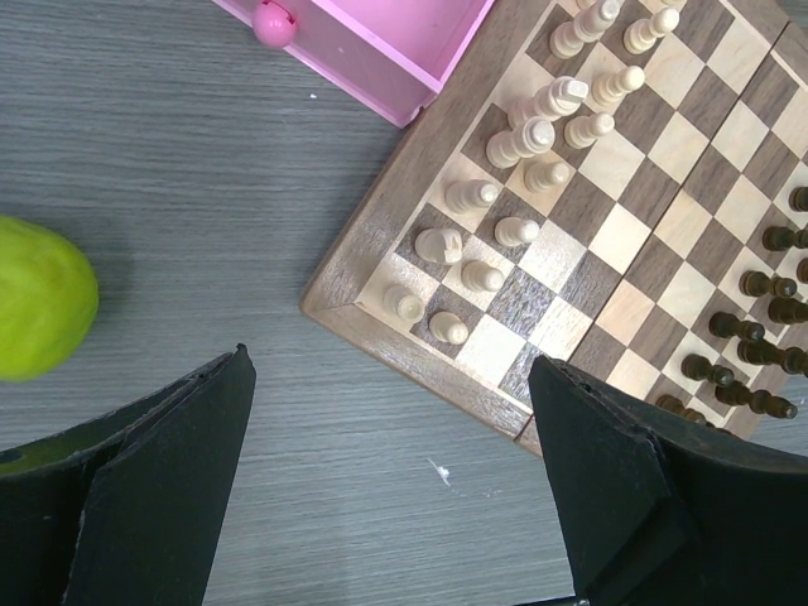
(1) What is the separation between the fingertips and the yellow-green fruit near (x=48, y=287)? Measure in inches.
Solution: The gap from the gripper tips to the yellow-green fruit near (x=48, y=287) is around 5.9 inches.
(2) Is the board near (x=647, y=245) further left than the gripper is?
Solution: Nope.
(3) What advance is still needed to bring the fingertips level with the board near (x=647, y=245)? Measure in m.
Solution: Moving straight along its axis, the tool tip reaches the level of the board near (x=647, y=245) after 0.122 metres.
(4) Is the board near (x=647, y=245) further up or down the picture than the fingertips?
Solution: The board near (x=647, y=245) is further up in the picture.
